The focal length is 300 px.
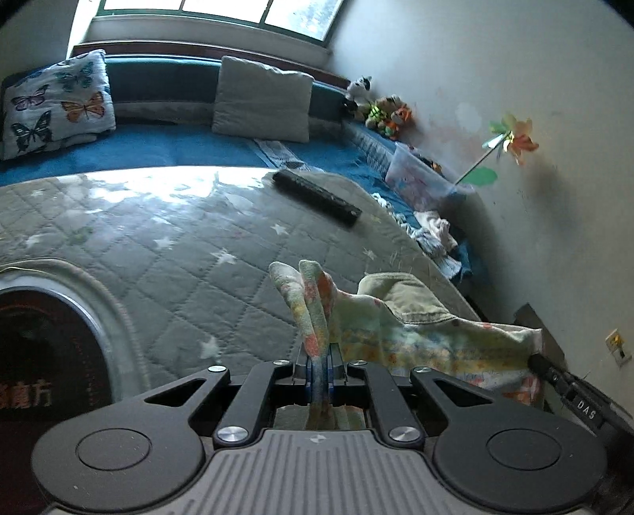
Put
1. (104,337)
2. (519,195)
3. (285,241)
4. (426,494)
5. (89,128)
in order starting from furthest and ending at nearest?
(519,195) > (89,128) > (285,241) > (104,337) > (426,494)

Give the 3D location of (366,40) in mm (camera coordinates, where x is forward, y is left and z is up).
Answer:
(1753, -375, 1893)

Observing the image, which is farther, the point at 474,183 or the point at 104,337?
the point at 474,183

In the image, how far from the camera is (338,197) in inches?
19.24

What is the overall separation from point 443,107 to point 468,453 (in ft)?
6.14

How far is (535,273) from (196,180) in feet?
4.78

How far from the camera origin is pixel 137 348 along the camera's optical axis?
0.21 meters

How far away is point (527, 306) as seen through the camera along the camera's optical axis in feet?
3.88

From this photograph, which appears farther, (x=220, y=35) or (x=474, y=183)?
(x=220, y=35)

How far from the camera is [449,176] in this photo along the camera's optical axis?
150.0 centimetres

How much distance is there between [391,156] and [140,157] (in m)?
1.31

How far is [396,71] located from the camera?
162.3 centimetres

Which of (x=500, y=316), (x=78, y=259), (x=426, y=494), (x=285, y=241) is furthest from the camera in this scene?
(x=500, y=316)

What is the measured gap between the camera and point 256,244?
1.173 ft

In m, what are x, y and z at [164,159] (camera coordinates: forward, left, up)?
(1.050, 0.657, 0.507)

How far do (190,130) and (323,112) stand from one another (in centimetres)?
89.3

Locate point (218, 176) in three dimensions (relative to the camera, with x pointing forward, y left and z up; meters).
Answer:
(0.440, 0.165, 0.166)

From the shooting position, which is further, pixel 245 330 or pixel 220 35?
pixel 220 35

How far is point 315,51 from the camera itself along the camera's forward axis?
204.2 cm

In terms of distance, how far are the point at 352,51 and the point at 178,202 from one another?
2400 millimetres

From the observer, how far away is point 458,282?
1.13 metres

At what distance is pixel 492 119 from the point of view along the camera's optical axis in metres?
1.20

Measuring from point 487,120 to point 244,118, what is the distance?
52.66 inches
